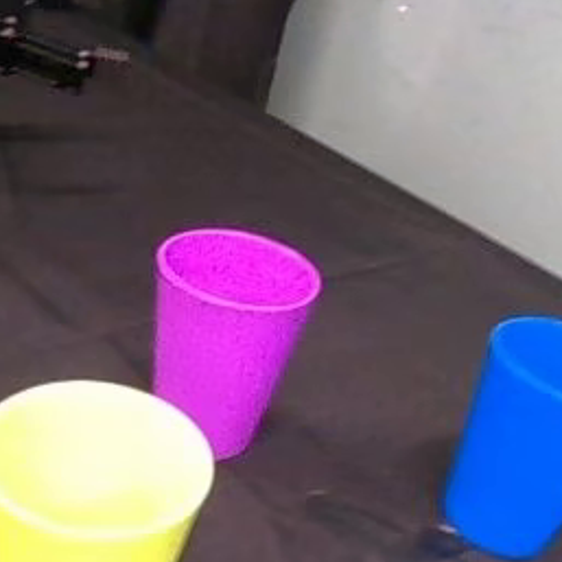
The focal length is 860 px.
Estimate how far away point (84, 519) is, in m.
0.266
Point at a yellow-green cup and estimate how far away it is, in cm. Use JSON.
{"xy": [90, 469], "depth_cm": 26.0}
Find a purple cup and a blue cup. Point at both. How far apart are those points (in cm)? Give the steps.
Purple cup: at (213, 353), depth ≈ 32.4 cm
Blue cup: at (539, 390), depth ≈ 29.8 cm
Difference across the image ≈ 11.3 cm
Depth difference = 32.4 − 29.8 = 2.6 cm
Distance = √(difference across the image² + depth difference²) = √(11.3² + 2.6²) = 11.6 cm
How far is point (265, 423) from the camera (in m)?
0.392
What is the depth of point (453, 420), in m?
0.418
